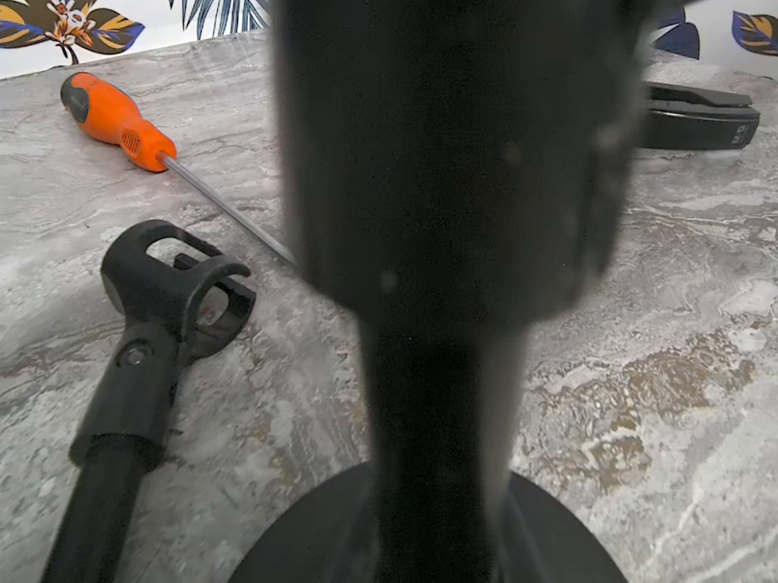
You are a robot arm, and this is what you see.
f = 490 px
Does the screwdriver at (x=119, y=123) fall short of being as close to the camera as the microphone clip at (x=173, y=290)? Yes
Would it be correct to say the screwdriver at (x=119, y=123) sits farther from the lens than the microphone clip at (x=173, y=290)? Yes
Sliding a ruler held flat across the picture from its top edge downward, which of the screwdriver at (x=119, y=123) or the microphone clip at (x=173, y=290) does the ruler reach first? The screwdriver
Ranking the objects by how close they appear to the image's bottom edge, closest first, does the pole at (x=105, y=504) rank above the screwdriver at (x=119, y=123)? Yes
